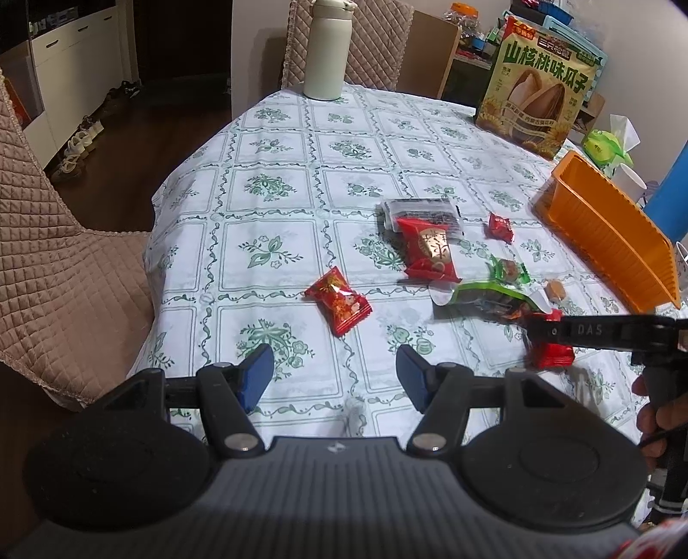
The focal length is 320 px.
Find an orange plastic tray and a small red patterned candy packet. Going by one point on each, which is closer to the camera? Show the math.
Orange plastic tray: pixel (598, 218), depth: about 29.8 cm
Small red patterned candy packet: pixel (349, 307), depth: about 23.4 cm
Depths: 23.4 < 29.8
Closer to the camera: small red patterned candy packet
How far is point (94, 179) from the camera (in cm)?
136.8
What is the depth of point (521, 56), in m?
0.389
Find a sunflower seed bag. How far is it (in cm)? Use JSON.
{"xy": [541, 80], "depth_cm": 40.6}
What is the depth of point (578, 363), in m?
0.240
